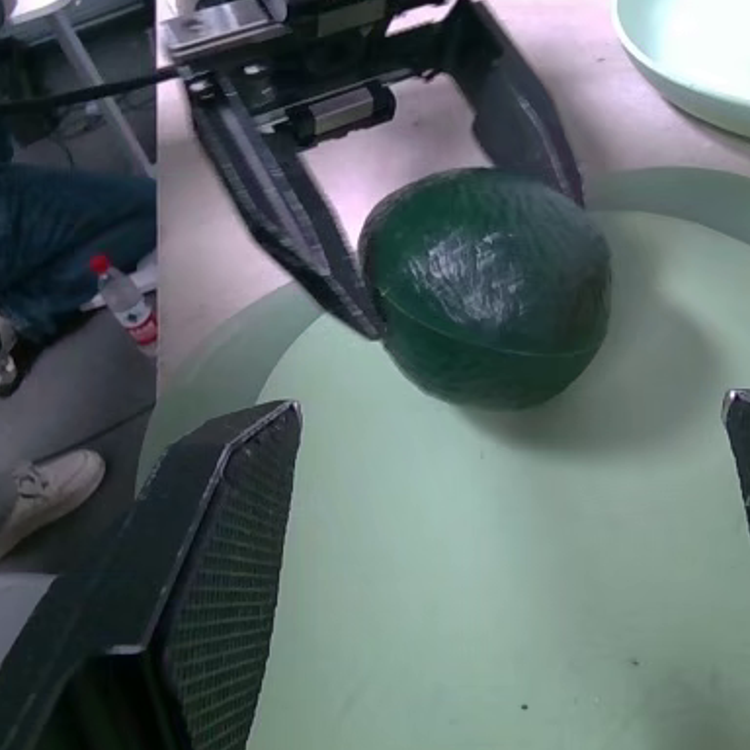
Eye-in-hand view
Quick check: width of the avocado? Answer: around 56 millimetres
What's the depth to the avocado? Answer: around 165 millimetres
